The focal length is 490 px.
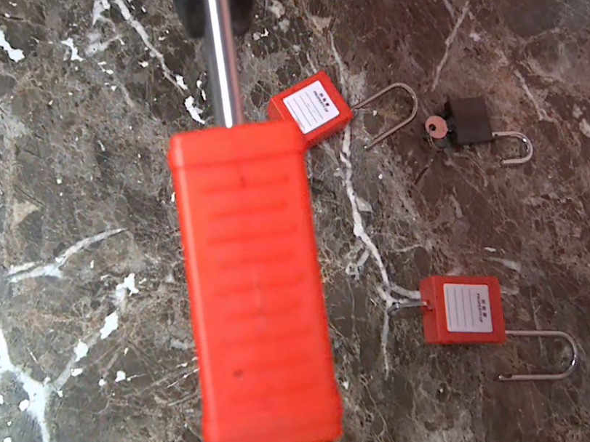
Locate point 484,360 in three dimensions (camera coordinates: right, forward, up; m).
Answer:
(0.123, 0.336, -0.084)

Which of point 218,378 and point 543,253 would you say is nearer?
point 218,378

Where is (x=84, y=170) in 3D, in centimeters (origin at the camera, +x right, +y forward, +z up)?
(-13.8, 31.3, 3.1)

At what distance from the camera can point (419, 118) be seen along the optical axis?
14.46 inches

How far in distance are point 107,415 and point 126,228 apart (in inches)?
4.03

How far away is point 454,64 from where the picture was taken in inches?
15.09

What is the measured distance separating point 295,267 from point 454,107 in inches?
12.62

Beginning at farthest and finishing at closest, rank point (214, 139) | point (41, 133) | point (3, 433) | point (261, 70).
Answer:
1. point (261, 70)
2. point (41, 133)
3. point (3, 433)
4. point (214, 139)

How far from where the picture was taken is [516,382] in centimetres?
33.7

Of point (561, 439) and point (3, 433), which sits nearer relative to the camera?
point (3, 433)

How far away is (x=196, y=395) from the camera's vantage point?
0.978 ft

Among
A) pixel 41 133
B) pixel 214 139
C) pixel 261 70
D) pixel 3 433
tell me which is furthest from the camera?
pixel 261 70

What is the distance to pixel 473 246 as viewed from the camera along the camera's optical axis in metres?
0.352

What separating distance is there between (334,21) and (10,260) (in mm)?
275

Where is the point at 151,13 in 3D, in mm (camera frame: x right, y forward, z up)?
(-106, 347, 143)

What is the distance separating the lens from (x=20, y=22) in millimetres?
327

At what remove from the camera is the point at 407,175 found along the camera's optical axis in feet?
1.166

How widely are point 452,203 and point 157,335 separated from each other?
0.711ft

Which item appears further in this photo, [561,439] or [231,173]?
[561,439]

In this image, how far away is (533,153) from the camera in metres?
0.377

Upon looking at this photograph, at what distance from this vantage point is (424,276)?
341 mm

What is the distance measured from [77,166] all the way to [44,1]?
0.121 meters

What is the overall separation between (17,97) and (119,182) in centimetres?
8.9
